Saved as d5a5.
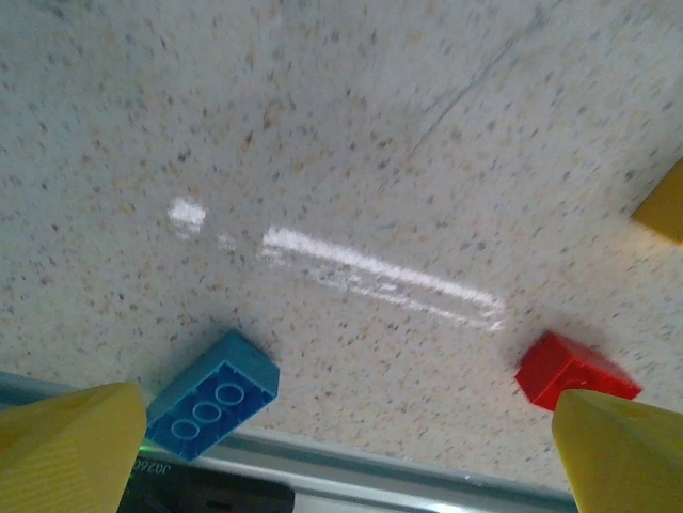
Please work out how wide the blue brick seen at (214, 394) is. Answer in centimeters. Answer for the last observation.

3.8 cm

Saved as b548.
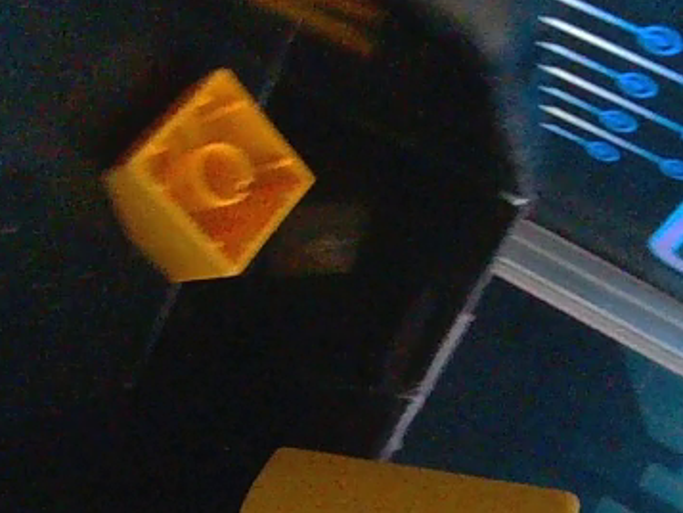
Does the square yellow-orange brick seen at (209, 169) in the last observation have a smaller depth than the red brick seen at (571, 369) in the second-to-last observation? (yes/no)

Yes

